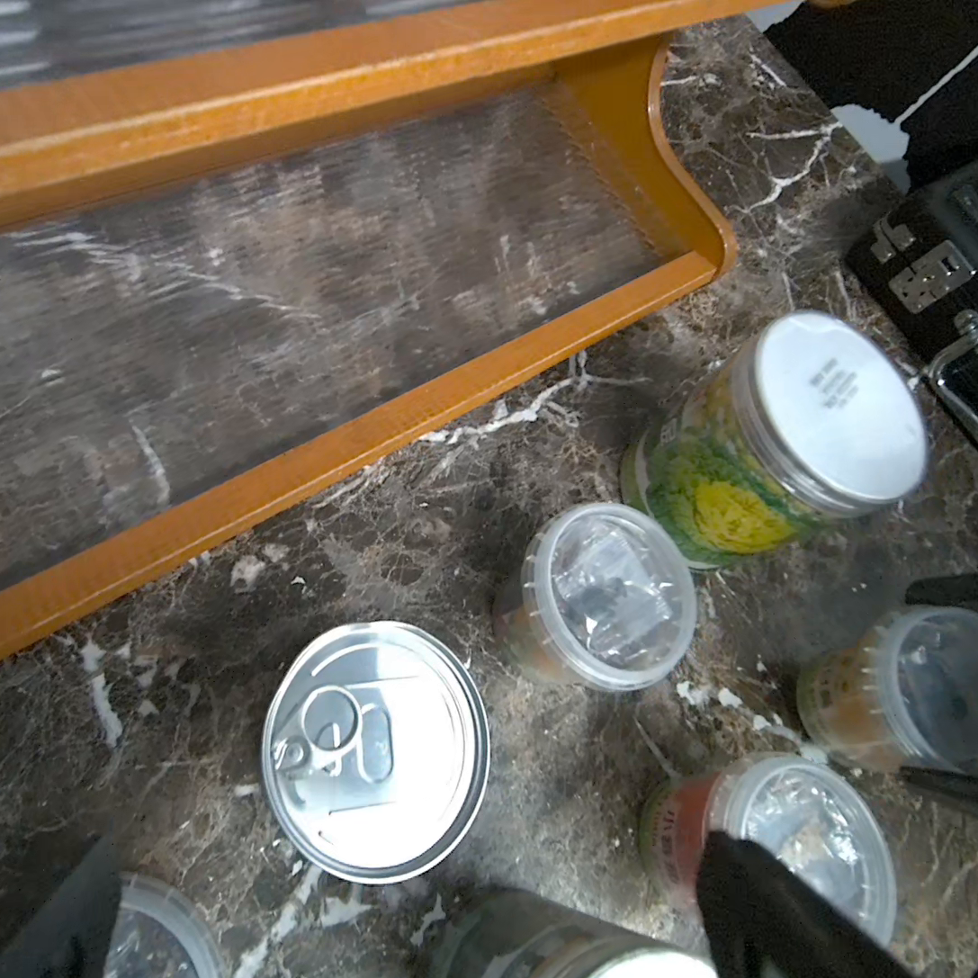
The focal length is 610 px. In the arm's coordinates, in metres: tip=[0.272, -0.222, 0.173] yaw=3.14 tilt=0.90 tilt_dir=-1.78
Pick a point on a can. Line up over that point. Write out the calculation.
Can: pixel (374, 749)
Going straight down, the gripper lands at: (329, 837)
Error right in the image ≈ 0.014 m
Error up in the image ≈ 0.024 m
Image right, in the arm's axes = (cos(yaw), sin(yaw)) = (cos(3.14), sin(3.14)) = (-1.000, 0.002)
Image up, in the arm's axes = (-sin(yaw), cos(yaw)) = (-0.002, -1.000)
Move = error right * image right + error up * image up = 0.014 * (-1.000, 0.002) + 0.024 * (-0.002, -1.000) = (-0.014, -0.024) m
Goal = tip + move = (0.272, -0.222) + (-0.014, -0.024) = (0.258, -0.246) m
Distance to move = sqrt((-0.014)^2 + (-0.024)^2) = 0.028 m
Lined up already (within 0.02 m)? 0.028 >= 0.02, so no
